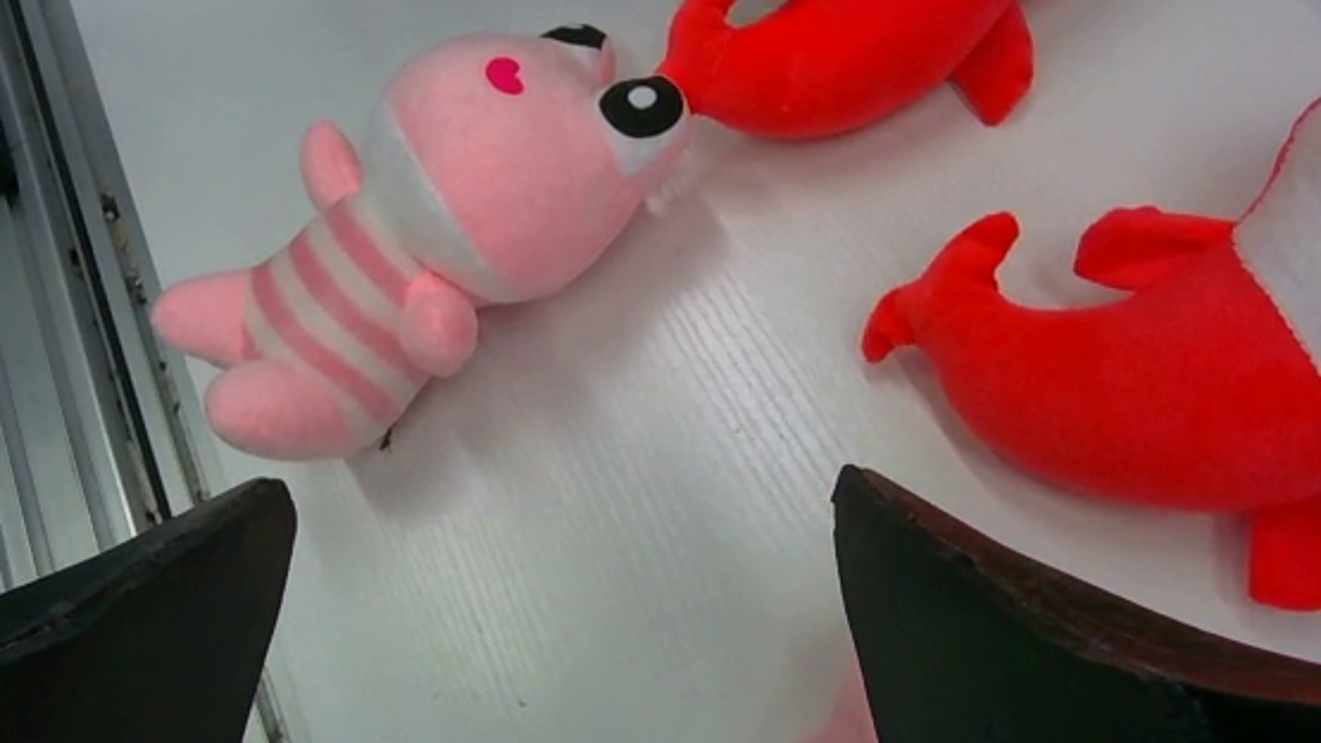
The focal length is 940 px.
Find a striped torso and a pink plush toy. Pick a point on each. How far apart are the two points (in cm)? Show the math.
Striped torso: at (327, 296), depth ≈ 32.3 cm
Pink plush toy: at (505, 163), depth ≈ 29.9 cm
Difference across the image ≈ 7.5 cm
Depth difference = 32.3 − 29.9 = 2.4 cm
Distance = √(difference across the image² + depth difference²) = √(7.5² + 2.4²) = 7.9 cm
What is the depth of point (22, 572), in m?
0.39
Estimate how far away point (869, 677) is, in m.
0.13
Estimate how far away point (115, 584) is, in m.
0.10
